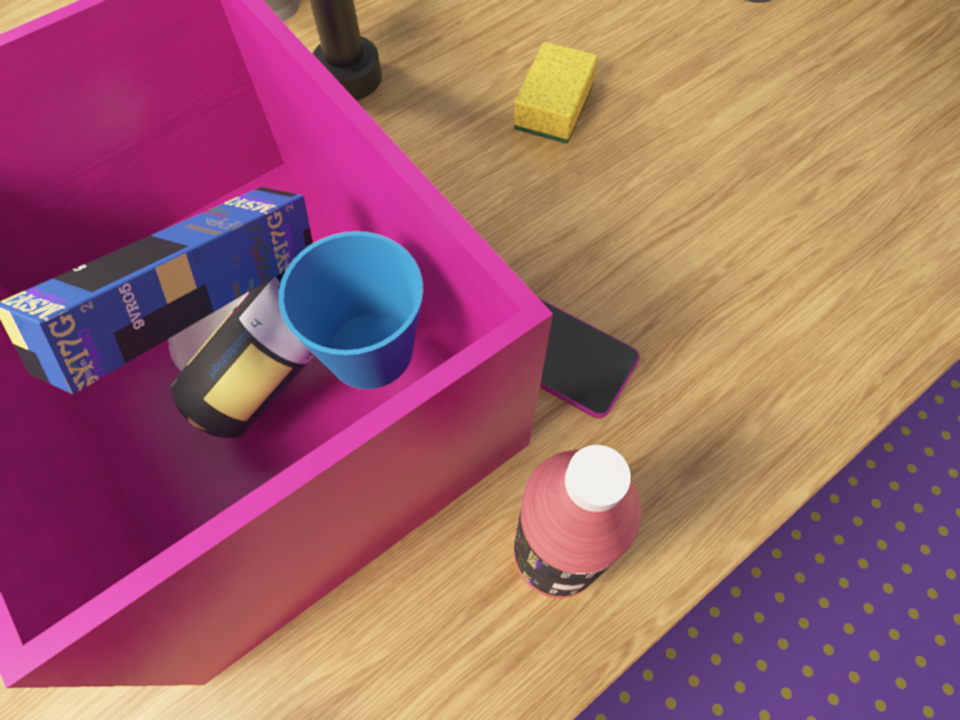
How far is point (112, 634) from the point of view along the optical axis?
31.0cm

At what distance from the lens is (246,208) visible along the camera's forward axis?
0.43 meters

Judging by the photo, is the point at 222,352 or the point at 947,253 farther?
the point at 947,253

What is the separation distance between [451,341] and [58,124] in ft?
1.14

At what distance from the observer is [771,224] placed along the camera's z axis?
0.65 m

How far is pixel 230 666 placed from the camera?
0.49 meters

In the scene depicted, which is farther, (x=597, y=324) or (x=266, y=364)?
(x=597, y=324)

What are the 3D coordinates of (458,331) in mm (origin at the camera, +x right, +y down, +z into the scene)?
(-16, -21, 493)

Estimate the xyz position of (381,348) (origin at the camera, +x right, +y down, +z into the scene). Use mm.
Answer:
(-59, -7, 398)

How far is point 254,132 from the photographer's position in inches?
25.04

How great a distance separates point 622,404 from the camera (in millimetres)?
572

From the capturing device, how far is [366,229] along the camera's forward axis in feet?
1.81

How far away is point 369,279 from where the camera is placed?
46.4cm

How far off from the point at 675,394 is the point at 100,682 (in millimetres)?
453

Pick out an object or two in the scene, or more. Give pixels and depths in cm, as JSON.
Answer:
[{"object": "jar", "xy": [241, 366], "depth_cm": 47.8}, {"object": "box", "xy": [154, 288], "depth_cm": 36.8}]

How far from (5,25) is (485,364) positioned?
0.81 metres

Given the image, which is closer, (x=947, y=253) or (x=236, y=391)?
(x=236, y=391)

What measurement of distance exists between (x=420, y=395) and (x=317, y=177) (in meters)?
0.33
